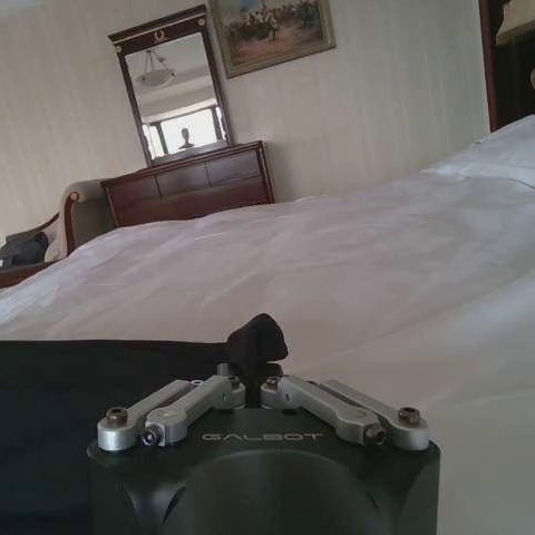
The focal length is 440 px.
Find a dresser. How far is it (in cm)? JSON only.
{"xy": [224, 178], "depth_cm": 294.1}
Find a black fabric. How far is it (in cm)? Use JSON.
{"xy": [21, 251], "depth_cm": 321.7}
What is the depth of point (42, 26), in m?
3.306
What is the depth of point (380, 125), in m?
3.160
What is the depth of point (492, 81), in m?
2.886
